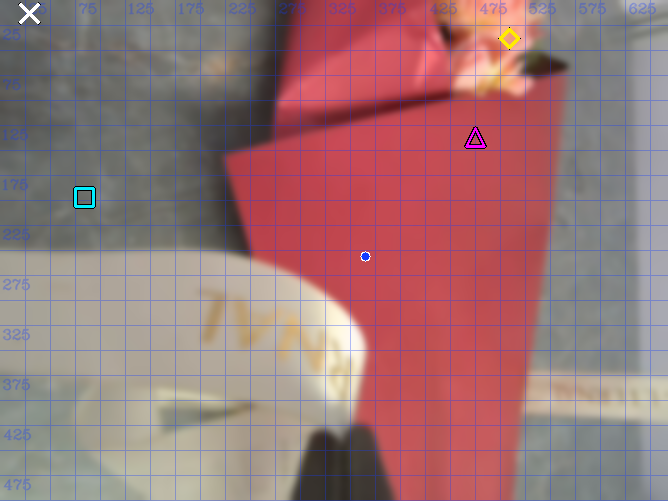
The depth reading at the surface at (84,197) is 19.4 centimeters.
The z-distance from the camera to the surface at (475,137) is 29.4 centimeters.
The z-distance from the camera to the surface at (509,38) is 31.3 centimeters.
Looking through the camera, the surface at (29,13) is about 17.7 centimeters away.
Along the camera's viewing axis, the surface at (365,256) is 25.3 centimeters out.
